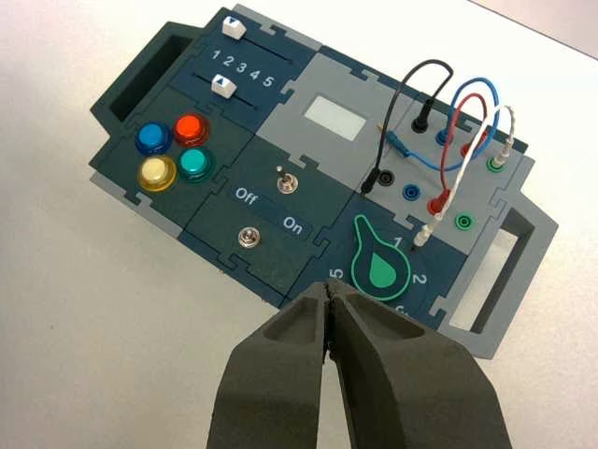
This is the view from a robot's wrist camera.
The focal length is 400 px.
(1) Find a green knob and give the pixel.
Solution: [380, 267]
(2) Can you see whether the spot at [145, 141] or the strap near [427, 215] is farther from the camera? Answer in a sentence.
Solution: I can't tell, because I don't see any strap.
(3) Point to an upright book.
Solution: There isn't an upright book in this view.
